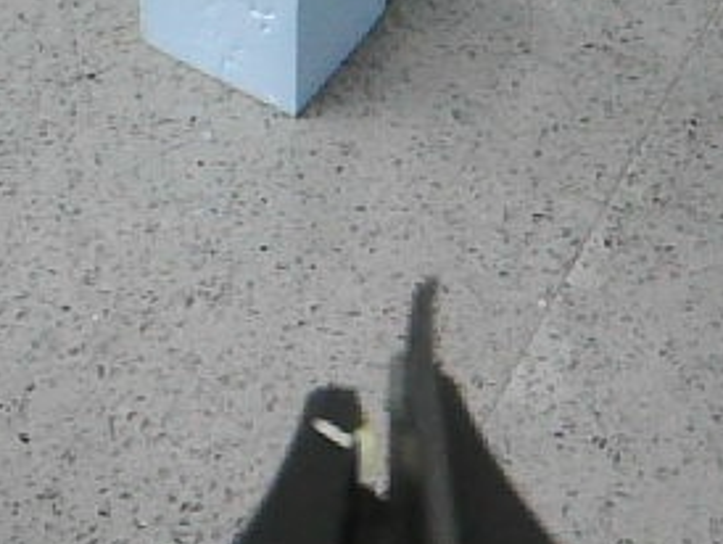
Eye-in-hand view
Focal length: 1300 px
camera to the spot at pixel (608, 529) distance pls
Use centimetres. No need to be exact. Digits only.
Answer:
34
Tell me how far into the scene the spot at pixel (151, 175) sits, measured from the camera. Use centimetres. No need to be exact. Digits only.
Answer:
40
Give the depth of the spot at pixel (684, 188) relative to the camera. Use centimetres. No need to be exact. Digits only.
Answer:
41
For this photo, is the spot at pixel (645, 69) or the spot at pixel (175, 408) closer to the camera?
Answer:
spot at pixel (175, 408)
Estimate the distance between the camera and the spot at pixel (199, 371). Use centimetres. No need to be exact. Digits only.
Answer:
36
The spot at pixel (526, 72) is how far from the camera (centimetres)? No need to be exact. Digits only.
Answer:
43
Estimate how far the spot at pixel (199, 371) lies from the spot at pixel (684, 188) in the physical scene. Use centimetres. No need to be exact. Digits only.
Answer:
16
